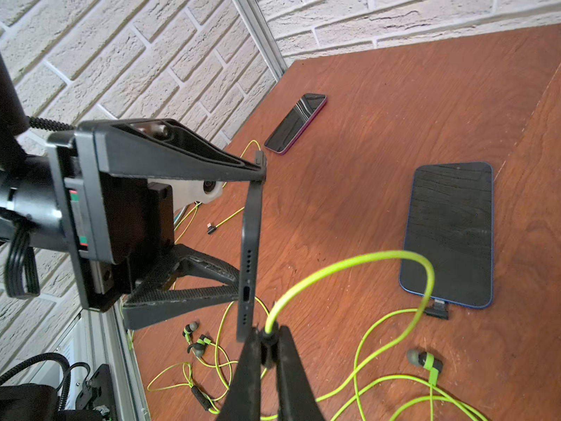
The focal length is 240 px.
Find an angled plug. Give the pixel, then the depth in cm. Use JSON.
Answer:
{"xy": [438, 312], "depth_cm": 21.6}

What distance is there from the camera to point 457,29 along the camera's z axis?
37.8cm

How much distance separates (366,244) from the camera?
28.3cm

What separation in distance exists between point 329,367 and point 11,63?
634 millimetres

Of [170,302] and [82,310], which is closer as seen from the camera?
[170,302]

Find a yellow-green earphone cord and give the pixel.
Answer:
(364,259)

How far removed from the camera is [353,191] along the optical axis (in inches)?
12.94

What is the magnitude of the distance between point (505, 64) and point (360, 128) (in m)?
0.181

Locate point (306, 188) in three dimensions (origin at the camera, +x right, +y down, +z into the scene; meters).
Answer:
(0.040, -0.033, 0.375)

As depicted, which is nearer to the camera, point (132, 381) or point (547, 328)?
point (547, 328)

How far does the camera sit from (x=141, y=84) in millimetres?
494

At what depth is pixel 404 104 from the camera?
0.361 meters

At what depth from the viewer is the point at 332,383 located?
0.761ft

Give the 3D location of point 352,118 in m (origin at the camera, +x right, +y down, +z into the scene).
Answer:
(0.121, -0.145, 0.402)

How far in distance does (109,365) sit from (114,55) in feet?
1.771

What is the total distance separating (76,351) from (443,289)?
64.6cm

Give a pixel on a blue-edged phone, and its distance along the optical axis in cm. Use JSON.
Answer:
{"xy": [450, 233], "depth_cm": 24.3}

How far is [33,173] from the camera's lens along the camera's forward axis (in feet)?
0.387

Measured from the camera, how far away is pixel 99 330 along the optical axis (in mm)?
466

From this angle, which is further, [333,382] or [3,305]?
[3,305]
